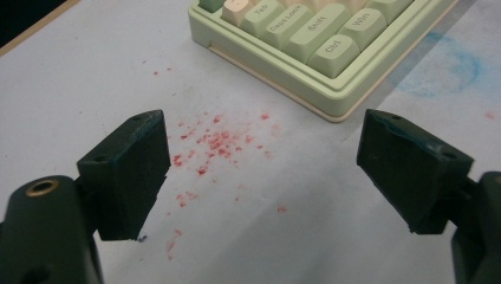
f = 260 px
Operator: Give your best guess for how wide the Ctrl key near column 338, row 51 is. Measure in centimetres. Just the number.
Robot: 2.2
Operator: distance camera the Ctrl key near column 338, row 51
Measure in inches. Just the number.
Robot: 5.1
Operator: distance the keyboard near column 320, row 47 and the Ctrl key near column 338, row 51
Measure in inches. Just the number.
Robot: 0.4
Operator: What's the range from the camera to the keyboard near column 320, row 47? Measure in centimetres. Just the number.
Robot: 13.4
